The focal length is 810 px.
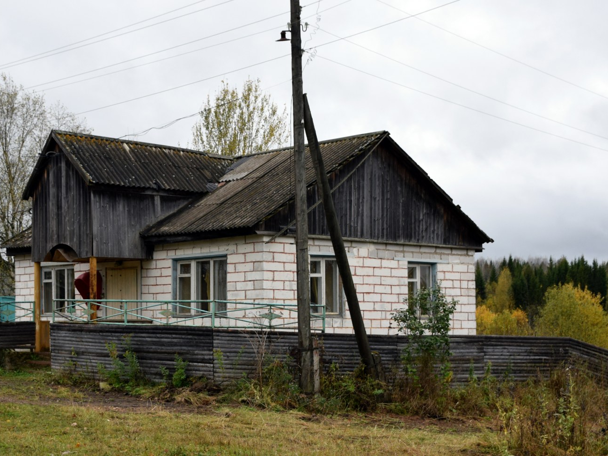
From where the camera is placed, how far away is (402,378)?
50.7 feet

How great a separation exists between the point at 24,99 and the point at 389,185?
2247 centimetres

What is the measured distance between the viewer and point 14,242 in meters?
26.2

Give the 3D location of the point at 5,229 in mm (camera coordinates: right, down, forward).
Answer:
(-13506, 53, 36151)

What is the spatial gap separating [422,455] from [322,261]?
9.74 m

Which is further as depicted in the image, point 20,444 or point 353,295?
point 353,295

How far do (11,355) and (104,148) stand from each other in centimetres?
604

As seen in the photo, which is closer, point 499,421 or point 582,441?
point 582,441

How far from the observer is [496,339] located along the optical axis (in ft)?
57.4

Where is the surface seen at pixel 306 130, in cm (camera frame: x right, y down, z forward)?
(4, -179, 1481)

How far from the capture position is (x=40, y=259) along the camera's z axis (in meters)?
22.1

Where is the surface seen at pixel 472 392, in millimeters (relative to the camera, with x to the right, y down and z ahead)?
(3268, 3201, 15747)

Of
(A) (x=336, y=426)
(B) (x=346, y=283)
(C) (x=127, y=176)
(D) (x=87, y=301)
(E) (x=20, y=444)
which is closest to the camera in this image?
(E) (x=20, y=444)

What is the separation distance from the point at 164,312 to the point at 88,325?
194 cm

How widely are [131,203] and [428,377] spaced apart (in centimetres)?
955

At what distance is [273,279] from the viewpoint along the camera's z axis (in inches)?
719

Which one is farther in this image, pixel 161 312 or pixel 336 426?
pixel 161 312

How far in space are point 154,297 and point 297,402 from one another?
313 inches

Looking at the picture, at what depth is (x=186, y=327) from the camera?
15.7 metres

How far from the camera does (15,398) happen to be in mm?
14809

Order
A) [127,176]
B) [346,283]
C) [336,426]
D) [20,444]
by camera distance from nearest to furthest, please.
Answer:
[20,444] → [336,426] → [346,283] → [127,176]

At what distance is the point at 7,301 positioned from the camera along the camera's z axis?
2834 centimetres

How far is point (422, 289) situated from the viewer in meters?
16.3
